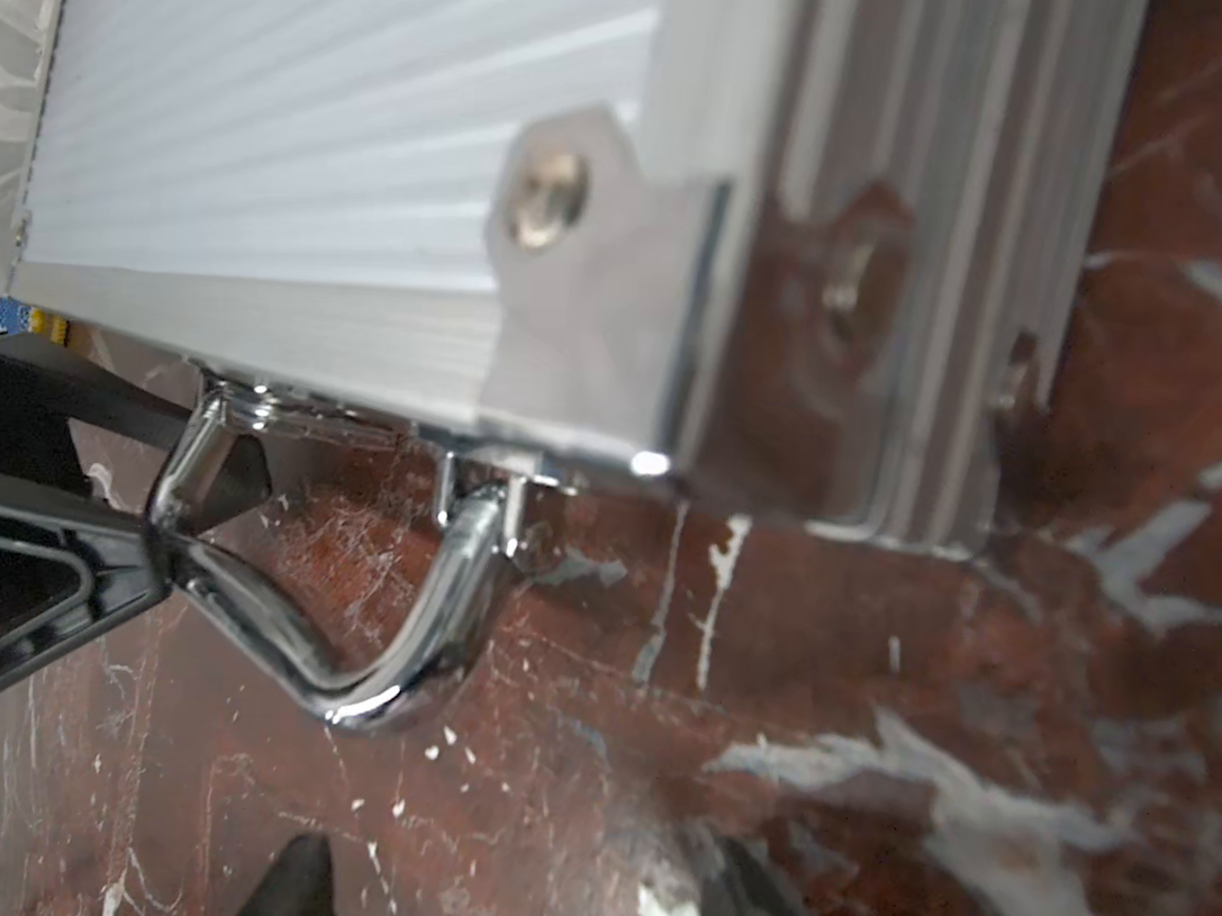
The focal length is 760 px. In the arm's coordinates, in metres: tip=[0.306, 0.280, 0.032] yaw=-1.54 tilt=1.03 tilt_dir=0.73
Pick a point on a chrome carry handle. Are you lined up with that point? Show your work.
Chrome carry handle: at (421, 669)
Going straight down, the gripper lands at: (624, 839)
Offset right in the picture: about -0.009 m
Offset up in the picture: about 0.022 m
Picture right, in the arm's axes = (cos(yaw), sin(yaw)) = (cos(-1.54), sin(-1.54)) = (0.031, -1.000)
Picture up, in the arm's axes = (-sin(yaw), cos(yaw)) = (1.000, 0.031)
Move = offset right * picture right + offset up * picture up = -0.009 * (0.031, -1.000) + 0.022 * (1.000, 0.031) = (0.022, 0.010) m
New position = tip + move = (0.306, 0.280) + (0.022, 0.010) = (0.328, 0.290) m
Distance to move = sqrt(0.022^2 + 0.010^2) = 0.024 m
Lined up (within 0.02 m)? 0.024 >= 0.02, so no
